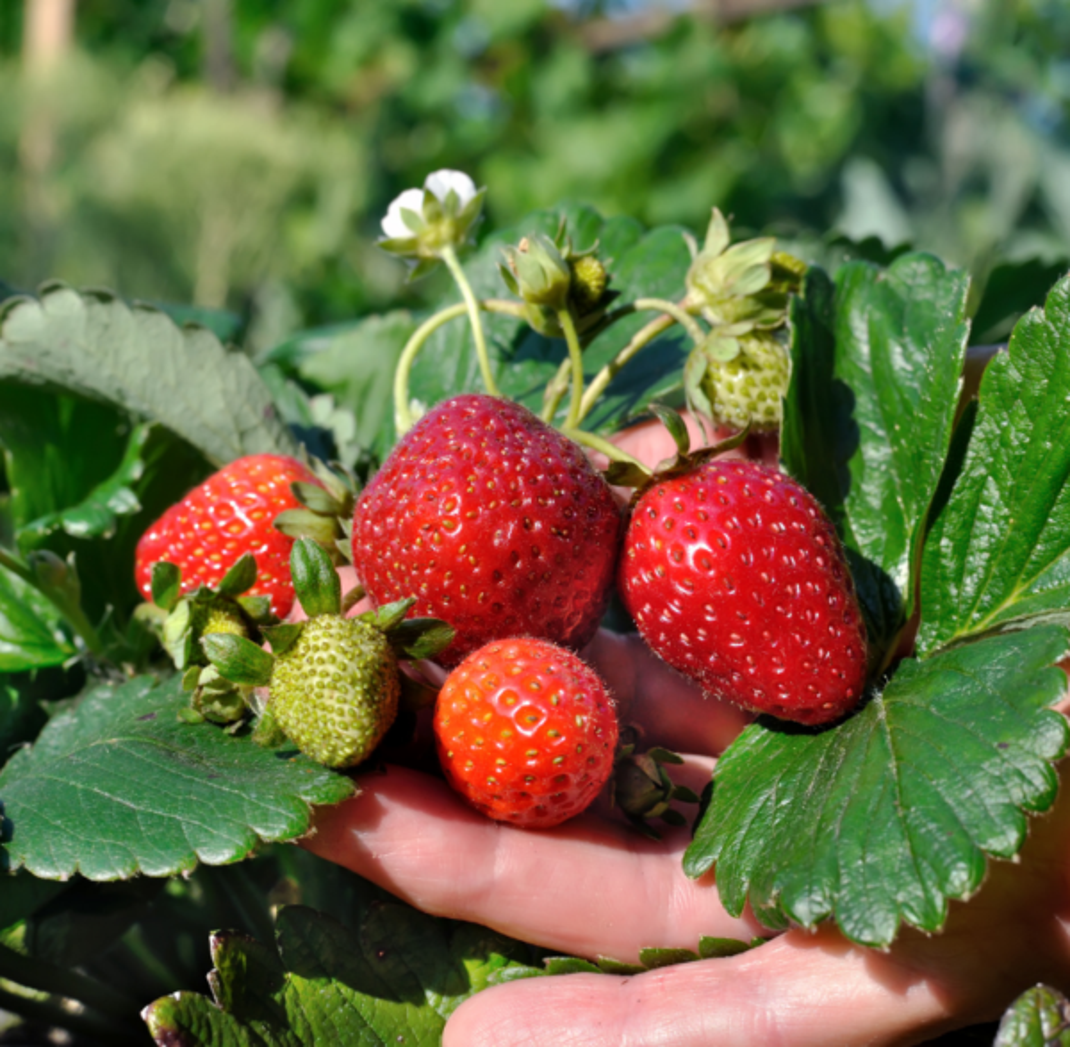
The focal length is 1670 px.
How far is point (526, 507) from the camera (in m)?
0.244
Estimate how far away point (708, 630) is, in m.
0.246
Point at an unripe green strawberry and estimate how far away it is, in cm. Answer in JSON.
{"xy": [327, 664], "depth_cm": 23.1}
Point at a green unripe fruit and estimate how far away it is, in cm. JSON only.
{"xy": [336, 689], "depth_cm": 23.0}
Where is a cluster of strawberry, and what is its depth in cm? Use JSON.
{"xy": [507, 598], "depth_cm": 24.7}
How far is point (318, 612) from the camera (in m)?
0.245
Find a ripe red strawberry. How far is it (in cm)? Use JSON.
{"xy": [489, 528], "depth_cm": 24.2}
